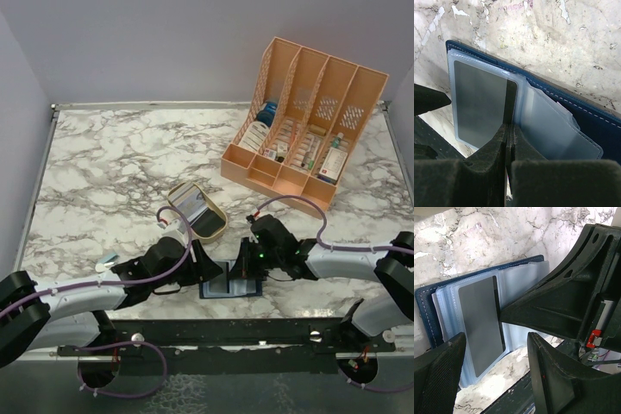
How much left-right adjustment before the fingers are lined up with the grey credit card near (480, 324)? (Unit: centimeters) 1.6 left
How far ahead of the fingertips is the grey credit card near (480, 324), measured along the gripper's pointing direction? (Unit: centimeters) 2.2
